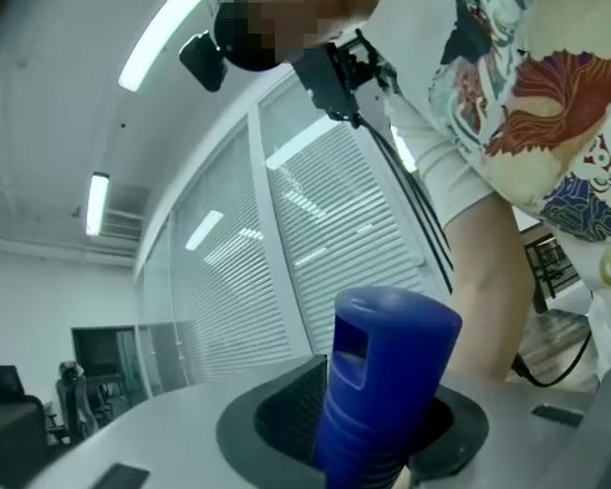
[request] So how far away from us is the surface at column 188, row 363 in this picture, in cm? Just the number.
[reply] 121.3
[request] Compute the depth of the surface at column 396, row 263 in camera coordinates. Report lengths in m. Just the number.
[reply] 0.476
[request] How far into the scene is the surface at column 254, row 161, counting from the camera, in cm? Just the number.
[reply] 96.0
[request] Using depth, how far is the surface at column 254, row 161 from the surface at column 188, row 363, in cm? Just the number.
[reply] 148.3
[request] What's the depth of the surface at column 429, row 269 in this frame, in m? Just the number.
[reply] 0.400
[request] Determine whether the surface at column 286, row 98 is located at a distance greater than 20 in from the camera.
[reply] Yes
